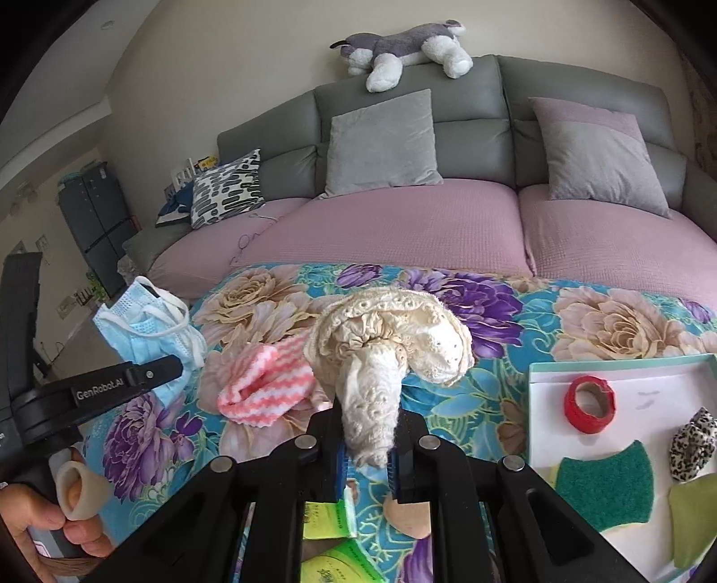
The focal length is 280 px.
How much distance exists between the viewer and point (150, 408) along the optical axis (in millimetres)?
321

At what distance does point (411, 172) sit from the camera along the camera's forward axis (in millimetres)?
733

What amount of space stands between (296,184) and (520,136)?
93.0cm

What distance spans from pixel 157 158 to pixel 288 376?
298.1cm

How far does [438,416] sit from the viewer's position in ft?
0.784

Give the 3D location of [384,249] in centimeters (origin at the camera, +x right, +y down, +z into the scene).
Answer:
(4.0, -12.6, 50.6)

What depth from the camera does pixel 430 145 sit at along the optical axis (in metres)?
0.722

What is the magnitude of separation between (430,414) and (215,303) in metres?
0.452

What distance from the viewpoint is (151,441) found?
0.275 m

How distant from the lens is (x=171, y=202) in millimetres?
1196

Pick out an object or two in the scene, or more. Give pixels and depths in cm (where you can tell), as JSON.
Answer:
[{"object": "cream lace cloth", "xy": [386, 354]}, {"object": "white tray", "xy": [538, 404], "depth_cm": 21.2}, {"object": "green sponge", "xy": [605, 489]}, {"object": "pink-and-white striped towel", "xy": [265, 386], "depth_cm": 28.0}, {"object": "red tape roll", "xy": [589, 404], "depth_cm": 18.8}]

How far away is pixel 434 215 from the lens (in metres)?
0.565

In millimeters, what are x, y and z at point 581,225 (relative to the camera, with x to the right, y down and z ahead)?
(457, -192, 419)

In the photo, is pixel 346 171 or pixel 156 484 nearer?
pixel 156 484

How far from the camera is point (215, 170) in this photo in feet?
3.647

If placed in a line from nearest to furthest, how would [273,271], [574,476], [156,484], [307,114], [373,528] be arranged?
1. [574,476]
2. [373,528]
3. [156,484]
4. [273,271]
5. [307,114]

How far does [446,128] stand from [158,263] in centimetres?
137.6

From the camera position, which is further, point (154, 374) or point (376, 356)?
point (154, 374)
